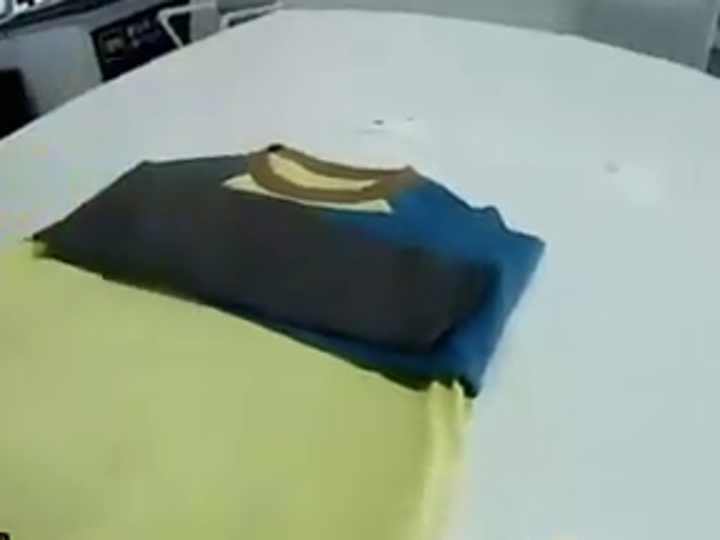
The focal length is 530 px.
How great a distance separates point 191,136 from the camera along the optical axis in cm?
51.1

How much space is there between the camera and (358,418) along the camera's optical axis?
236 millimetres

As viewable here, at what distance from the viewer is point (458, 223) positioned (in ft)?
1.170

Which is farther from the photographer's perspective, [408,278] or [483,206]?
[483,206]

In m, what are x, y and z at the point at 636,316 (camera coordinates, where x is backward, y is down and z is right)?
(-0.292, 0.025, 0.171)

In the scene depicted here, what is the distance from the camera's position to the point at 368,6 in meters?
2.509

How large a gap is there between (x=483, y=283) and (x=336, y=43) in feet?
2.067

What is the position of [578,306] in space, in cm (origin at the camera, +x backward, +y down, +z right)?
(-30.0, 2.0, 13.3)

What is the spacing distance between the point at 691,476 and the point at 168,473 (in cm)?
24.8

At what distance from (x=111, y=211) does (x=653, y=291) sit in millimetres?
396

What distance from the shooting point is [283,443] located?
0.225 meters

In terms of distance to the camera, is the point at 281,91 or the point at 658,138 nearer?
the point at 658,138

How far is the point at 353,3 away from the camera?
8.240 ft

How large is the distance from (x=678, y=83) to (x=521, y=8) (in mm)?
1898

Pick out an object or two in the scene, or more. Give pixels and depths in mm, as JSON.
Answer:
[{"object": "folded dark-and-blue garment", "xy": [296, 256], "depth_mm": 329}]

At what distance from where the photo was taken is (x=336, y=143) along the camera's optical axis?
47.6 centimetres

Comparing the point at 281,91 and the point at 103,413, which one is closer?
the point at 103,413

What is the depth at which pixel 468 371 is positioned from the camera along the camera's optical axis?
9.56 inches
